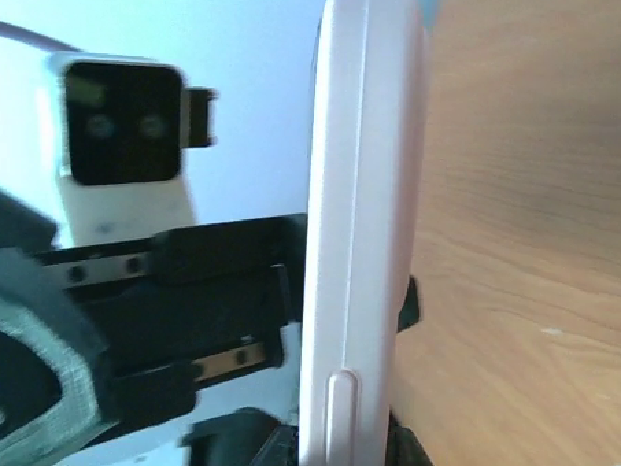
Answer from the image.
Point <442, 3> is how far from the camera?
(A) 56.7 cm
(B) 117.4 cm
A
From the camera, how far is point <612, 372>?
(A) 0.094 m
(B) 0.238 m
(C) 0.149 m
B
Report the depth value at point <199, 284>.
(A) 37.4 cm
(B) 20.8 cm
B
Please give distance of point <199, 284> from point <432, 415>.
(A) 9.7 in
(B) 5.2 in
A
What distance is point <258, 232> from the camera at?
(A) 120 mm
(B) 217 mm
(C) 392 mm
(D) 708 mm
B
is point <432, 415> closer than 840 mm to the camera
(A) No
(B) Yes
B
